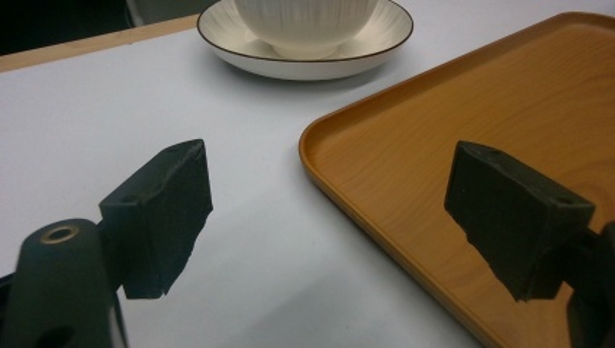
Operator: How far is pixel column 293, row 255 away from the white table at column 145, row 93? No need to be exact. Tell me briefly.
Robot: Roughly 180 mm in a straight line.
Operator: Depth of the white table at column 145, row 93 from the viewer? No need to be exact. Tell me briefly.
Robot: About 237 mm.
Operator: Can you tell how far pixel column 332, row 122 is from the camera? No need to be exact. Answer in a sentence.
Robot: The depth is 195 mm.
